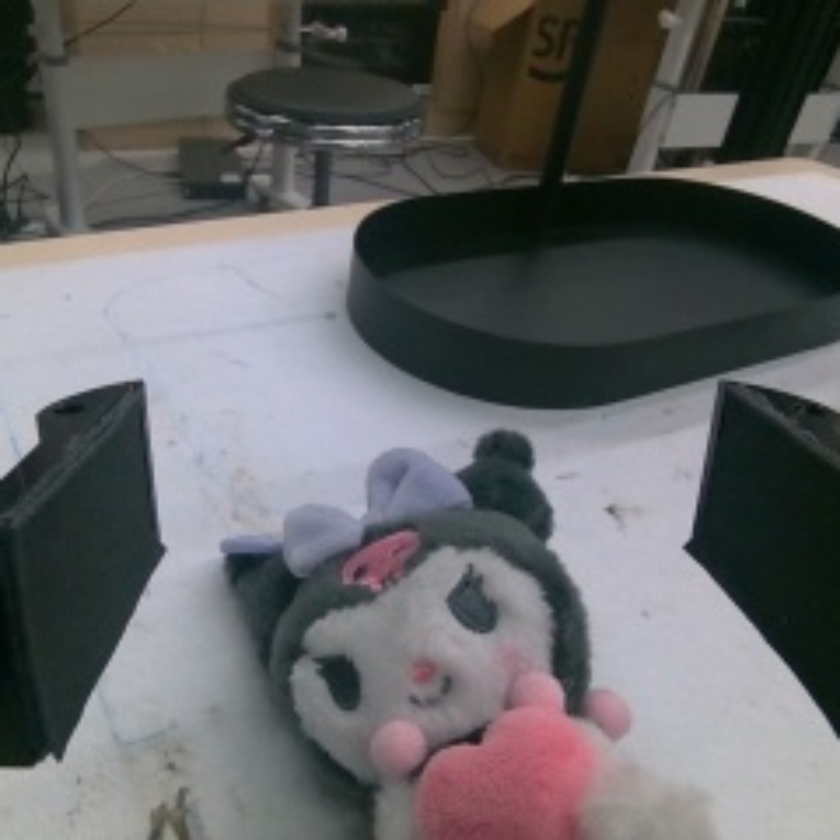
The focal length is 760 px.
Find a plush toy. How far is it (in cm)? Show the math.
Position in the image: (414, 610)
Edge pixels: (323, 751), (584, 626)
Apparent span = sqrt((584 - 323)^2 + (751 - 626)^2) = 289 px
Physical span: about 5.8 cm
Distance = focal length * physical span / apparent span = 760 * 5.8 / 289 = 15.3 cm
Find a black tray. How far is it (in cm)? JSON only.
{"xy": [586, 306], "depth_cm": 38.0}
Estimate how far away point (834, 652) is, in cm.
7.9
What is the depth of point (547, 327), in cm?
35.8
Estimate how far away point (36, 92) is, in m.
2.315
